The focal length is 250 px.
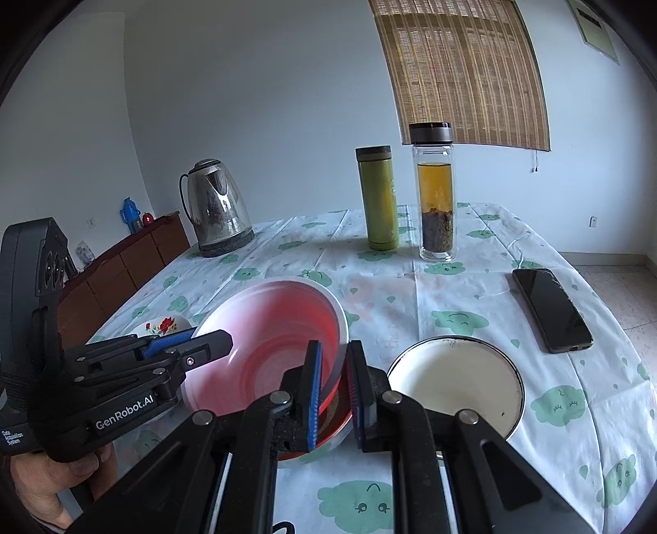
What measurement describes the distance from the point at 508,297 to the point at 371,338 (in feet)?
0.647

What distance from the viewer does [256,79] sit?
4.476 feet

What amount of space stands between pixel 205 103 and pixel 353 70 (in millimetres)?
1241

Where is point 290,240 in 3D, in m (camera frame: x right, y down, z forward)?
(-0.096, -0.098, 0.581)

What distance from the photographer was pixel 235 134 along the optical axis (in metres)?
1.650

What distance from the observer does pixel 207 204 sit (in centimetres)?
55.9

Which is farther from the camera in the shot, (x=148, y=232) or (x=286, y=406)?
(x=148, y=232)

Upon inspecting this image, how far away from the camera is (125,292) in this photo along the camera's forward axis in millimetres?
1591

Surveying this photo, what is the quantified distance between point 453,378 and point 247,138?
203.9 cm

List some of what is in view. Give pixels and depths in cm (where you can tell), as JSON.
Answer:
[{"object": "black phone", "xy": [550, 312]}, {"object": "pink bowl", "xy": [267, 341], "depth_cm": 18.8}, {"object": "cream enamel bowl", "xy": [455, 386], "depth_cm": 18.5}, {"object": "wooden cabinet", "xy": [123, 267], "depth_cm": 157.5}]

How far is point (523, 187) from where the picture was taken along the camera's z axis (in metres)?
1.359

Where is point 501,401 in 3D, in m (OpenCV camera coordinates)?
(0.127, 0.088, 0.141)

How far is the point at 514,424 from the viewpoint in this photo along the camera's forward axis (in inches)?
4.37

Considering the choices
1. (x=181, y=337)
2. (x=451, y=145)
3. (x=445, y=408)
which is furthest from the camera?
(x=451, y=145)

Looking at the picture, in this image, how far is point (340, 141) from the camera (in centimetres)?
155.6

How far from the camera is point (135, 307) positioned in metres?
0.455

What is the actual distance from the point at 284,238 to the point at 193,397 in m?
0.514

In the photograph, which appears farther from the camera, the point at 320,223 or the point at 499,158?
the point at 499,158
